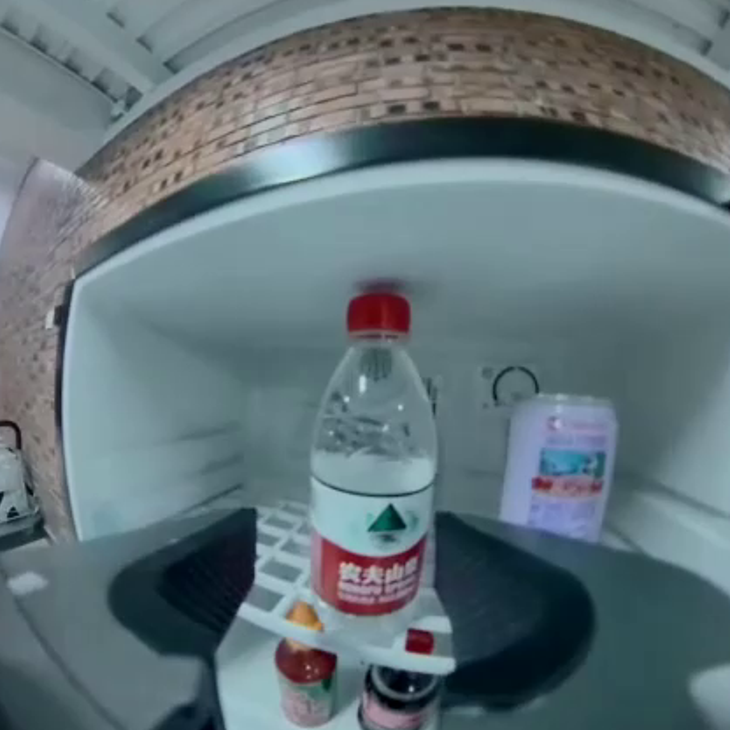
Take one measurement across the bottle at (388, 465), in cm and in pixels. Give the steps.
True span: about 5.6 cm
Endpoints: (311, 465), (436, 465)
Apparent span = 436 - 311 = 125 px
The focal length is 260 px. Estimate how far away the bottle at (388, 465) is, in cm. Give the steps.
Distance = focal length * true span / apparent span = 260 * 5.6 / 125 = 11.6 cm
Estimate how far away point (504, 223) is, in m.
0.070
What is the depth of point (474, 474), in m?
0.236
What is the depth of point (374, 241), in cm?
9.2
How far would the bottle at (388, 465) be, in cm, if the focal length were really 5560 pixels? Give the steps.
Distance = focal length * true span / apparent span = 5560 * 5.6 / 125 = 249.1 cm
